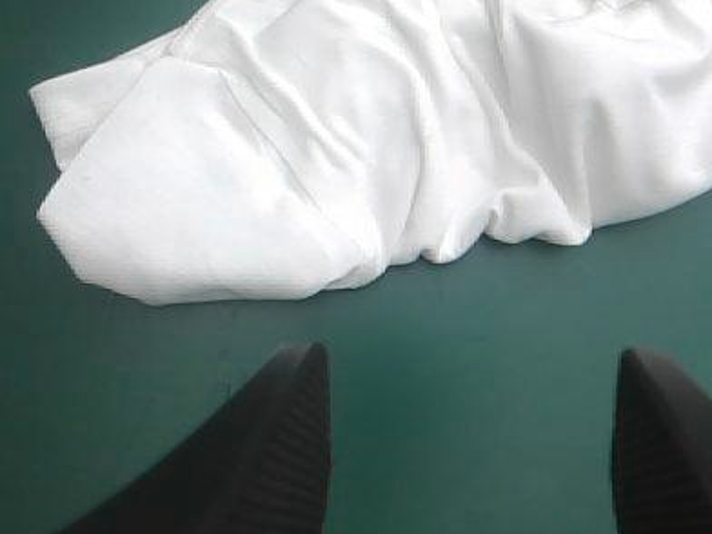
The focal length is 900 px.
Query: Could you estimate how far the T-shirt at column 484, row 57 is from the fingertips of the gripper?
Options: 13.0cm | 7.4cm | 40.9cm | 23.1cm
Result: 23.1cm
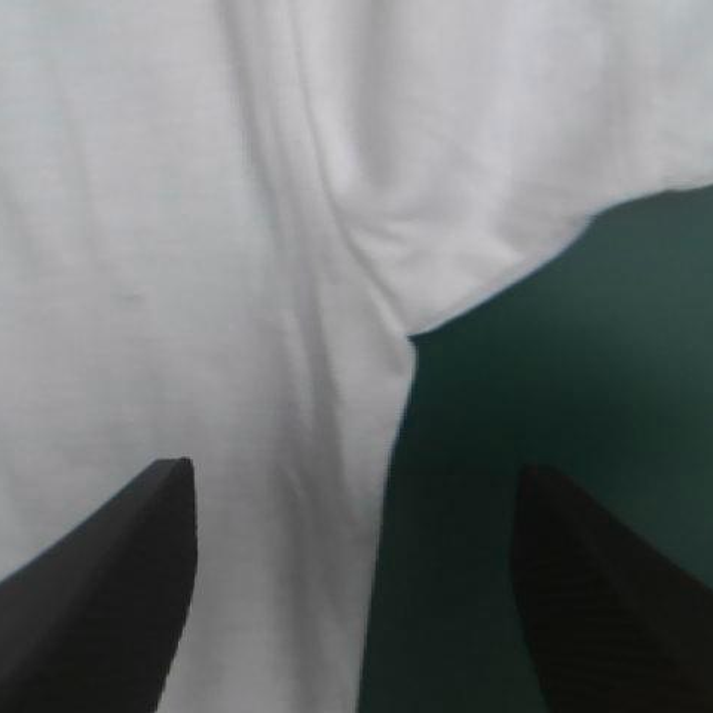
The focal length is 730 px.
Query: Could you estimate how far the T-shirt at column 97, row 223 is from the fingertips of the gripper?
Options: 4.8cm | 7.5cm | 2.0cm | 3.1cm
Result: 7.5cm
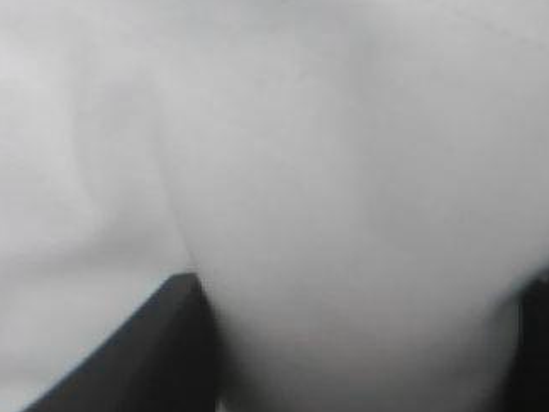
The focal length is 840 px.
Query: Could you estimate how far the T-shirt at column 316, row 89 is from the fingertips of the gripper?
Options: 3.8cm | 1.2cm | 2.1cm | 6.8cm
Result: 3.8cm
